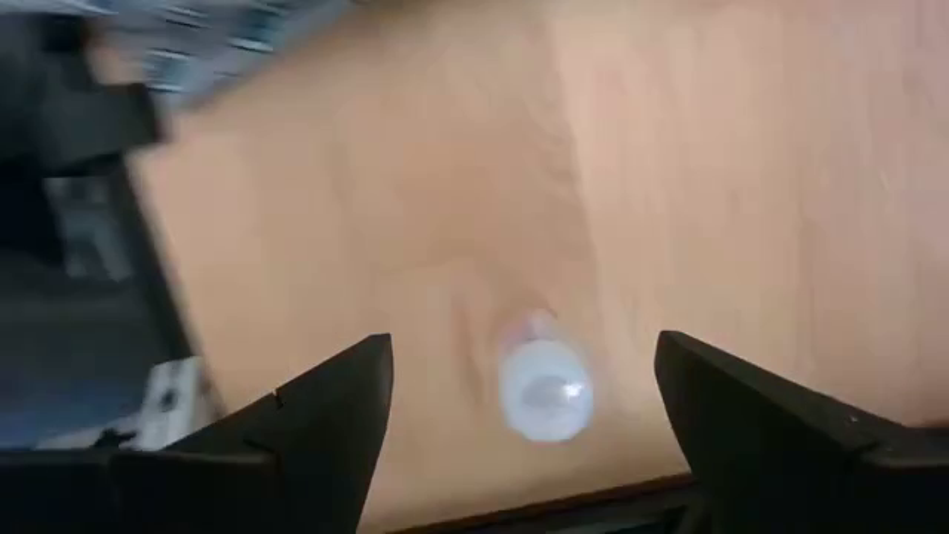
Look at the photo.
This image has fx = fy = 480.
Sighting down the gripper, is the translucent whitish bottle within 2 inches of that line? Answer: No.
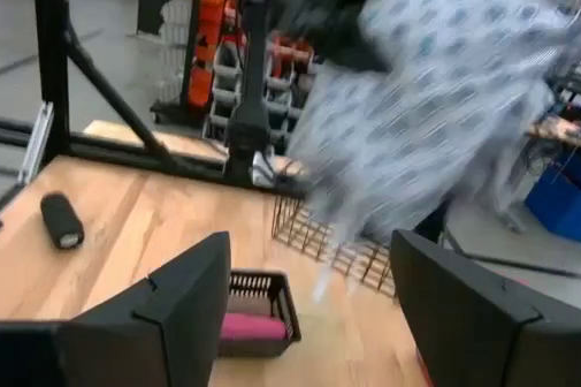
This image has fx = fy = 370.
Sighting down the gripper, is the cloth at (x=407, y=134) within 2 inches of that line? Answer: No.
